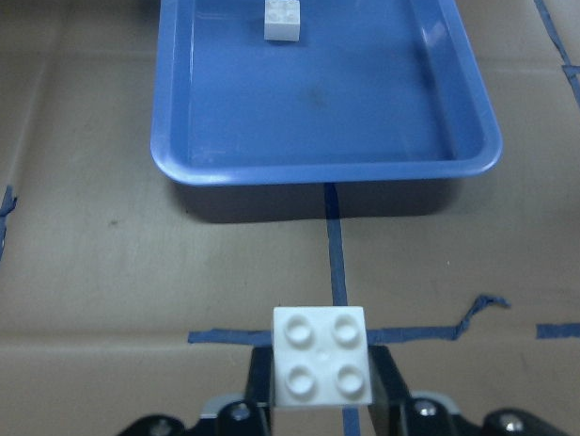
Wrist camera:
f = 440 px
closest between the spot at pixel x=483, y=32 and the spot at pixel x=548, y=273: The spot at pixel x=548, y=273.
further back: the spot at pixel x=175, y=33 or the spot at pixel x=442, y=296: The spot at pixel x=175, y=33.
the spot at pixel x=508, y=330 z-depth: 30.1 cm.
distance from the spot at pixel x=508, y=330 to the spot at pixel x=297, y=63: 27.7 cm.
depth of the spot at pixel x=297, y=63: 39.7 cm.
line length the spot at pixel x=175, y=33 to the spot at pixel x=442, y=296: 29.9 cm.
